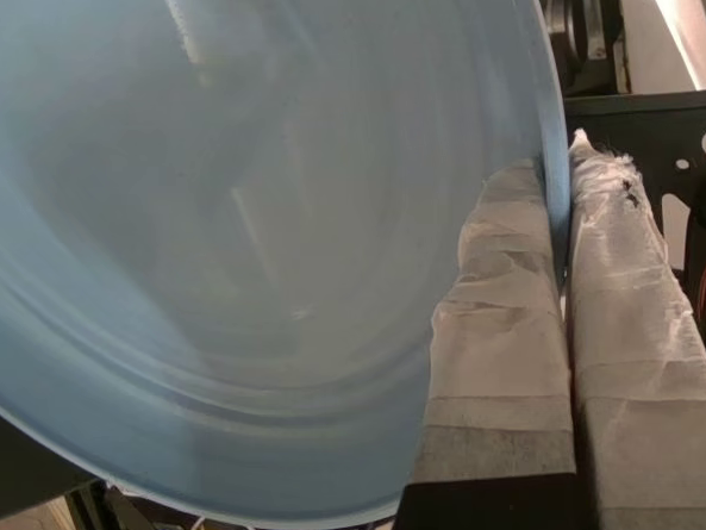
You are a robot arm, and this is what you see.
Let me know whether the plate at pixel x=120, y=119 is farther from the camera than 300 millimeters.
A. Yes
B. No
B

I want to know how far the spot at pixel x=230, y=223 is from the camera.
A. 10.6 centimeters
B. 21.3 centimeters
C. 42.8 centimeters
B

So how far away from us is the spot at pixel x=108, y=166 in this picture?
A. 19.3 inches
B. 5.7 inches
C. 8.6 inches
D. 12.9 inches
C

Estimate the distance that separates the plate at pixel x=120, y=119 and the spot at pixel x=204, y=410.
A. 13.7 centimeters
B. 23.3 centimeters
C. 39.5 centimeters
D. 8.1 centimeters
D

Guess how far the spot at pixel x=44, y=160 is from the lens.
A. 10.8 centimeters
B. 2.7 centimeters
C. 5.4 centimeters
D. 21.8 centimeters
D

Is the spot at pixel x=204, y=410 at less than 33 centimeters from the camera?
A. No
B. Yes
B

